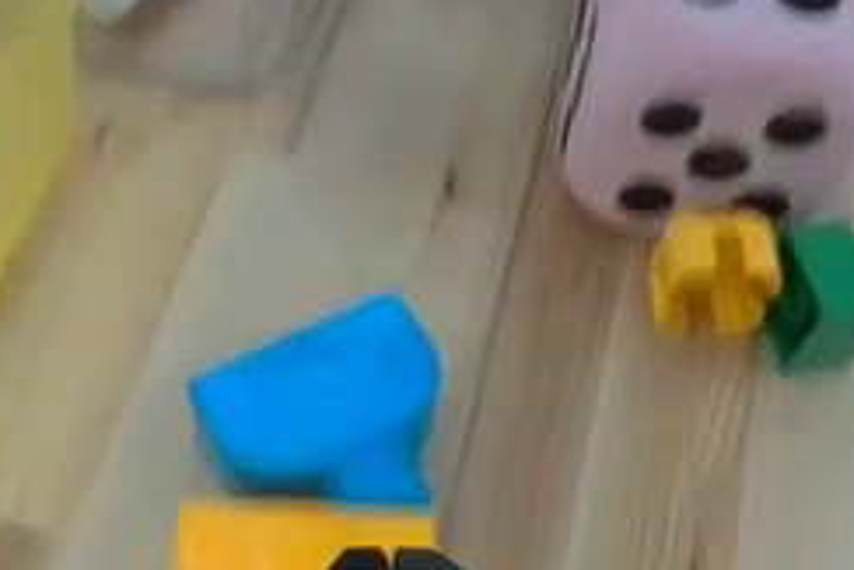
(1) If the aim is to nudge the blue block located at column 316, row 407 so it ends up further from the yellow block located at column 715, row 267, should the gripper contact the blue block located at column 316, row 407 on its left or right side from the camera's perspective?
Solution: right
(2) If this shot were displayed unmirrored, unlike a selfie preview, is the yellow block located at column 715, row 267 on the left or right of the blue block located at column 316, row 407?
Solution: right
